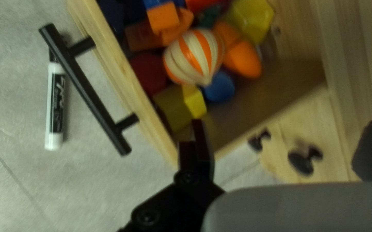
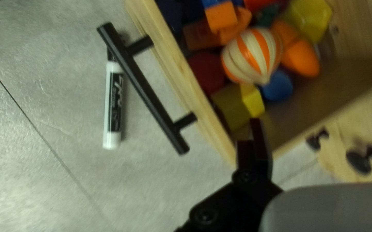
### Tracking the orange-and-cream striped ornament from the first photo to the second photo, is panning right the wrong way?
no

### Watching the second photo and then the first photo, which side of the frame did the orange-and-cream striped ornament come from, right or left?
right

